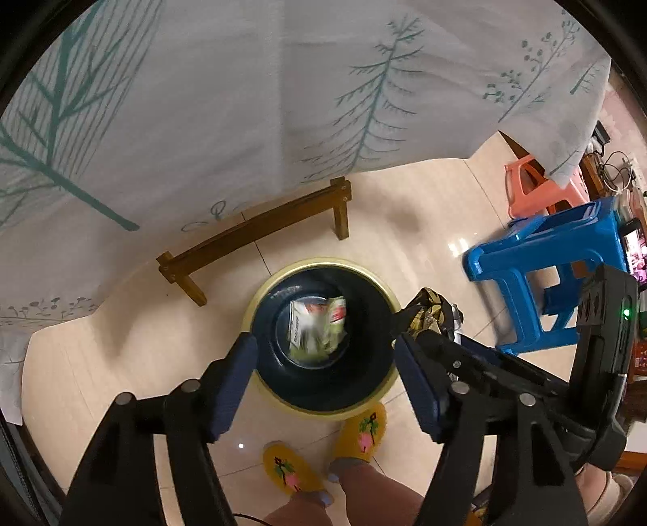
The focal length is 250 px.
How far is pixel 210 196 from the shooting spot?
0.327ft

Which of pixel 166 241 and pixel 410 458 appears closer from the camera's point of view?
pixel 166 241

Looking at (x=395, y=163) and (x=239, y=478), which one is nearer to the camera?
(x=395, y=163)

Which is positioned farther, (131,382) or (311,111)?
(131,382)

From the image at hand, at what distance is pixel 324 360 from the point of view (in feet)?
1.783

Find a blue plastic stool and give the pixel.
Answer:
[546, 259]

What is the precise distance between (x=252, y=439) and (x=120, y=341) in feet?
1.465

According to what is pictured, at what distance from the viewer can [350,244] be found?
63.1cm

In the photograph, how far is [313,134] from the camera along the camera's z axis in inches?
3.63

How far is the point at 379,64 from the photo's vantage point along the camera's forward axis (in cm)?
6.3

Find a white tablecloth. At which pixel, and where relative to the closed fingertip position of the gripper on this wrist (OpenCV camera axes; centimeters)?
[226,93], offset (-2.7, -8.5, -7.8)

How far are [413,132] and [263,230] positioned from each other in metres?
0.377

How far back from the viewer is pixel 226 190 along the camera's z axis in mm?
102

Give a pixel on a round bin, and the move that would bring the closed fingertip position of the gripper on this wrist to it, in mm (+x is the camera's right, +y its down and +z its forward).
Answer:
(323, 408), offset (2, 169, 207)

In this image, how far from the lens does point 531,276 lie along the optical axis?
0.695 metres

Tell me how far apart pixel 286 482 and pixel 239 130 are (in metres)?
0.658

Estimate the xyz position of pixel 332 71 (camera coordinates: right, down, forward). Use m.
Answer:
(0.003, -0.065, 0.061)

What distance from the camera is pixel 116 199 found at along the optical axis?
62 mm

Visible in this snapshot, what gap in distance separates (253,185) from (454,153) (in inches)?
6.27

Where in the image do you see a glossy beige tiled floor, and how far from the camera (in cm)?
(424,210), 68.2 cm

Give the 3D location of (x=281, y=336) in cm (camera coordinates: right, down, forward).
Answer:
(-9.1, 13.9, 53.6)
